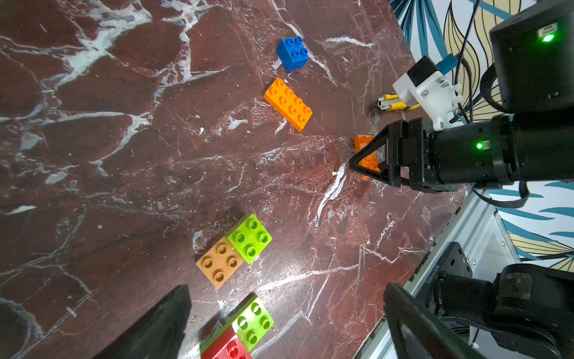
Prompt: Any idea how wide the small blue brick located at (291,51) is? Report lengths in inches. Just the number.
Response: 1.4

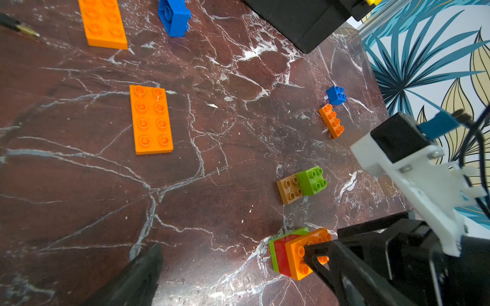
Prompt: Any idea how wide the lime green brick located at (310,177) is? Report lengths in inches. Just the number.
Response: 1.4

